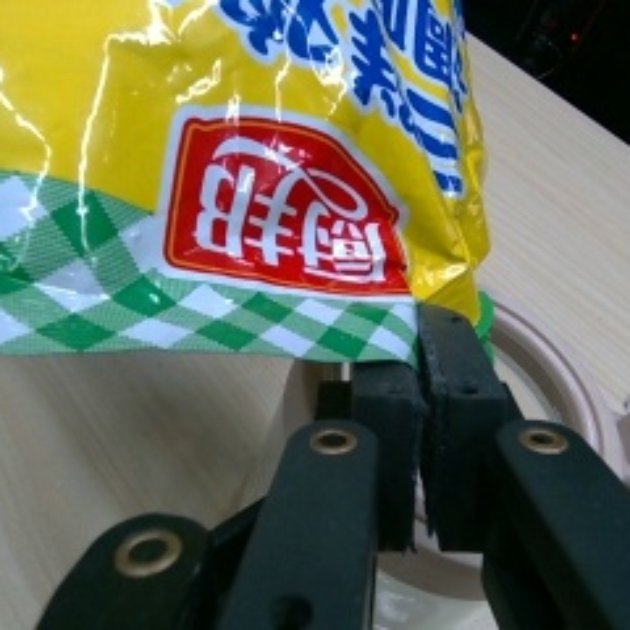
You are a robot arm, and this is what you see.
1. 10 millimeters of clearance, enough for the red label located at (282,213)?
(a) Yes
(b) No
(b) No
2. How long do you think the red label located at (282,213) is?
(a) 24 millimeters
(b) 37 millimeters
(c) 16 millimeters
(b) 37 millimeters
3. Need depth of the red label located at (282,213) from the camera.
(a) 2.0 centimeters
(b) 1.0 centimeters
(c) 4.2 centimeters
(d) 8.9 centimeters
(d) 8.9 centimeters
